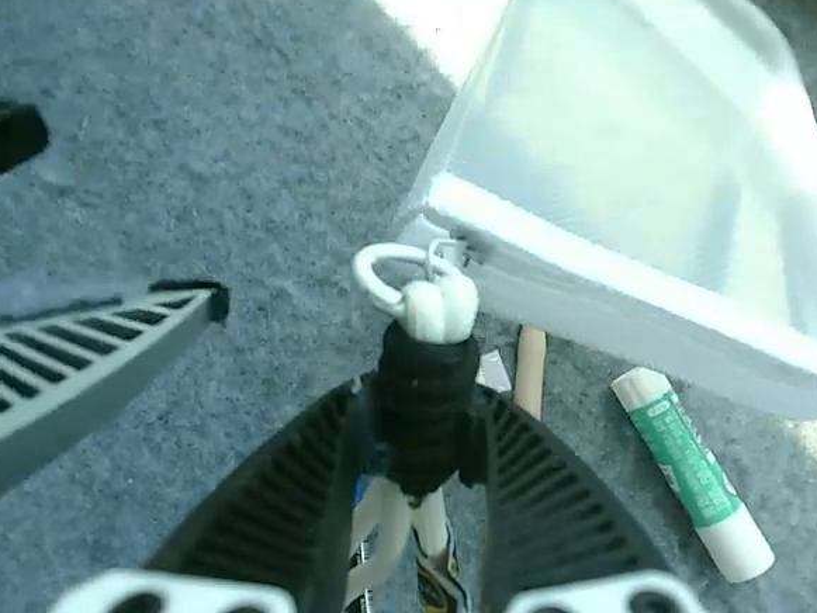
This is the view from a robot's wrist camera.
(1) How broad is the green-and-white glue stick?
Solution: roughly 1.9 centimetres
